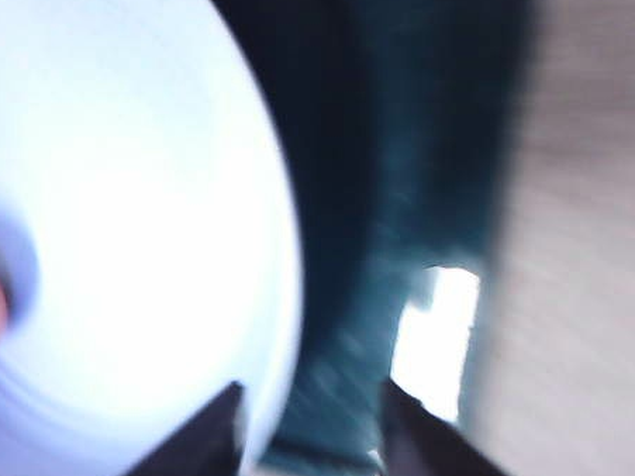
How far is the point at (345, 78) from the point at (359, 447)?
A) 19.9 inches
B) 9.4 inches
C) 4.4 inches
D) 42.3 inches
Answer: C)
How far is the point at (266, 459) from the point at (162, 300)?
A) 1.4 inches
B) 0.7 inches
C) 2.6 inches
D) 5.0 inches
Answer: C)
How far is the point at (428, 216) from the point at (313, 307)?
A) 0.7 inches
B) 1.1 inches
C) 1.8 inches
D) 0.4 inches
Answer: C)
